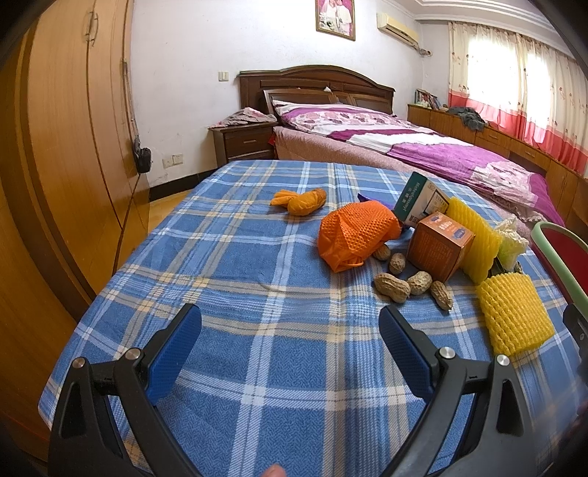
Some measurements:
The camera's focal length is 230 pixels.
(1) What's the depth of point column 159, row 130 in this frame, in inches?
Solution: It's roughly 56.9 in from the lens.
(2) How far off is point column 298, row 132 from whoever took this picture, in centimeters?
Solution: About 146.7 cm.
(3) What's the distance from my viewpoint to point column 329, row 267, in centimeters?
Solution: Around 19.7 cm.
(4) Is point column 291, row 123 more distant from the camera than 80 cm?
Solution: Yes.
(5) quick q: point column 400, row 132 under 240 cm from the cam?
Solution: Yes.
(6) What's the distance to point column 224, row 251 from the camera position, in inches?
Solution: Somewhere near 8.6 in.
